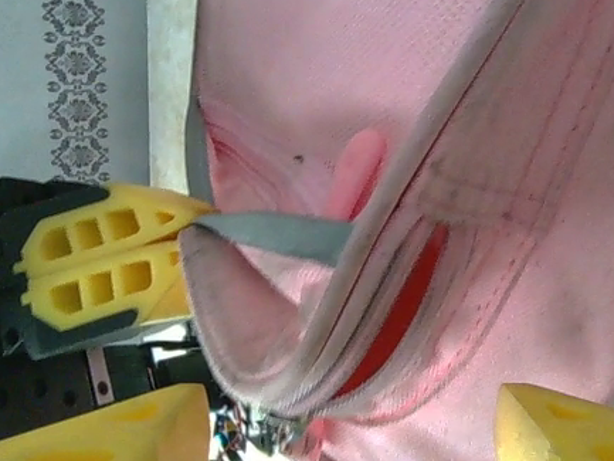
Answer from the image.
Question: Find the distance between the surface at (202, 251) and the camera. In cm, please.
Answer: The range from the camera to the surface at (202, 251) is 18 centimetres.

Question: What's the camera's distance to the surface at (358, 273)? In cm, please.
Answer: The surface at (358, 273) appears at a camera distance of 11 centimetres.

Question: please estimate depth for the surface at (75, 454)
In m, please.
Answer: The distance from the camera to the surface at (75, 454) is 0.07 metres.

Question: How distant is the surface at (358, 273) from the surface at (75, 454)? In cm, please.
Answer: The actual distance between the surface at (75, 454) and the surface at (358, 273) is close to 5 centimetres.

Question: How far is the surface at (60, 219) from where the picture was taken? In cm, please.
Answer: The surface at (60, 219) has a depth from the camera of 20 centimetres.

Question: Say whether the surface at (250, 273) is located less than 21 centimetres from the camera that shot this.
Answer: yes

